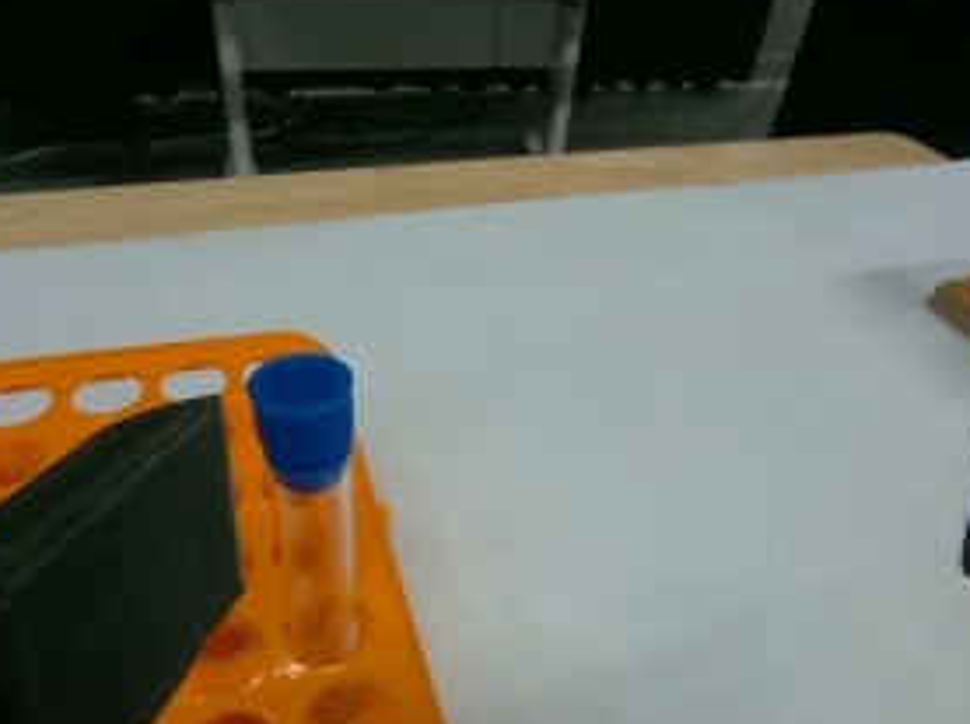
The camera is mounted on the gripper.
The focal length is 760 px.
### To pick up the blue cap at (299, 386), how wide is it across? In inches, please. Return JSON.
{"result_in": 0.6}

### how long is the blue cap at (299, 386)
In inches, please. Return JSON.
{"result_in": 0.9}

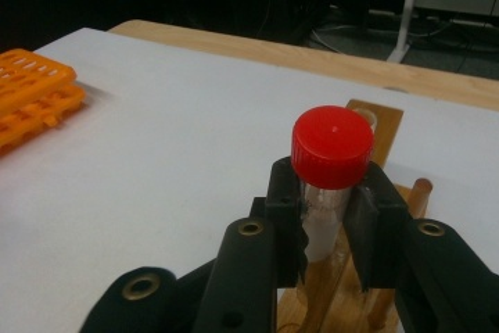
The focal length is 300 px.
### To pick up the red cap at (331, 135), how wide is it across? In inches, please. Return JSON.
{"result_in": 0.8}

